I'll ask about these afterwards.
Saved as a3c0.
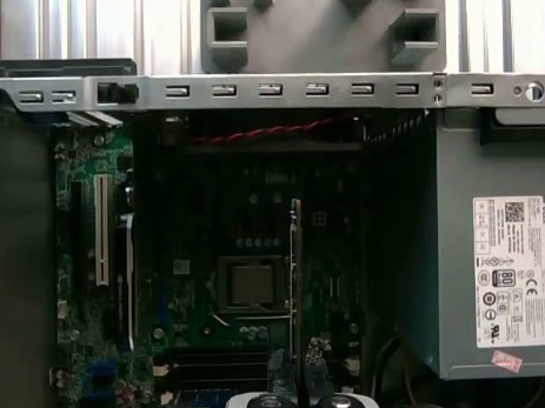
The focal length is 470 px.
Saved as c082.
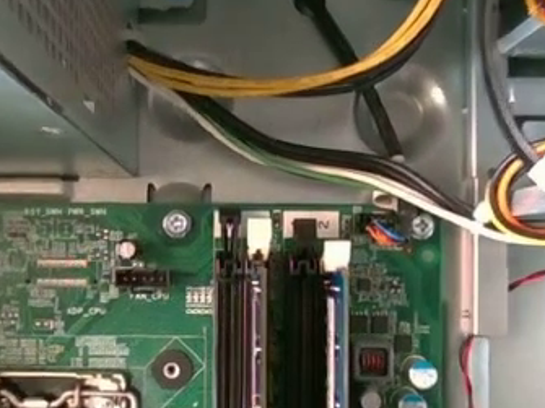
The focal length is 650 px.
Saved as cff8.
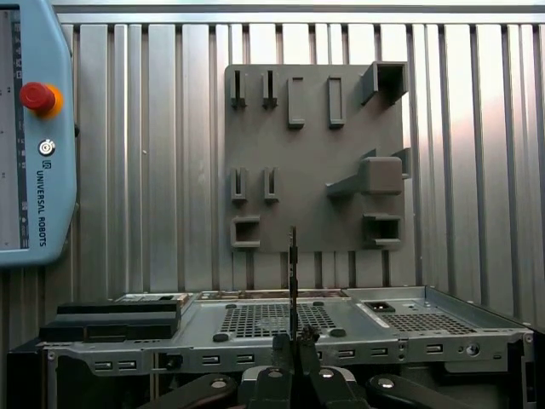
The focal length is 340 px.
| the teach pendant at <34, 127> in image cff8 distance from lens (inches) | 13.8 |
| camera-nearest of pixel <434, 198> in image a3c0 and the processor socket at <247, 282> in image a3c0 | pixel <434, 198> in image a3c0 |
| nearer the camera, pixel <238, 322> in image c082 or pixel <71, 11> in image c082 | pixel <71, 11> in image c082 |
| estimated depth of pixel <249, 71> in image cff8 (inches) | 15.3 |
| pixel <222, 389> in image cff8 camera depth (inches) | 3.9 |
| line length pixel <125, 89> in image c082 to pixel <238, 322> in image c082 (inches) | 2.8 |
